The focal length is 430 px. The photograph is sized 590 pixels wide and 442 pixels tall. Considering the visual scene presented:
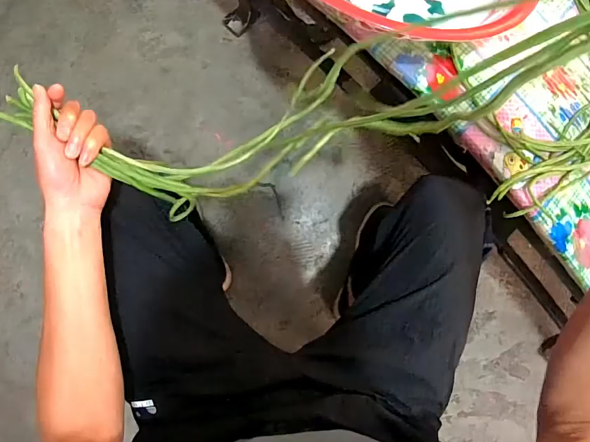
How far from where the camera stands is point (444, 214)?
0.501 m

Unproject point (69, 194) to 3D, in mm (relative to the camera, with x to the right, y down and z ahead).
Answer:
(-219, -25, 374)

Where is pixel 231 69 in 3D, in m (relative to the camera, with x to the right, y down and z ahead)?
(-0.157, -0.374, 0.999)

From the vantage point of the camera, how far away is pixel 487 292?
3.197 ft

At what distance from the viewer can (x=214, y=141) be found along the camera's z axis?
0.974 metres

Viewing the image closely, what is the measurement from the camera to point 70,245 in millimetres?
377

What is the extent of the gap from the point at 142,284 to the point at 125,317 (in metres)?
0.045

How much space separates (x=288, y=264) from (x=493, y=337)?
1.799 feet

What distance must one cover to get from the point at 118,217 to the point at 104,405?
0.219 m

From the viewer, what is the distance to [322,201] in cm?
100.1

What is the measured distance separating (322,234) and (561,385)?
28.88 inches

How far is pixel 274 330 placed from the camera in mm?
997

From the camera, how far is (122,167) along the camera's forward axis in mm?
412

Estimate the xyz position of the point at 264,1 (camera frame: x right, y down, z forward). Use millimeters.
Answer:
(-67, -475, 839)

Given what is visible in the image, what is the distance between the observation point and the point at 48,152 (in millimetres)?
362

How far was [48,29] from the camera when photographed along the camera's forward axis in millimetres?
994
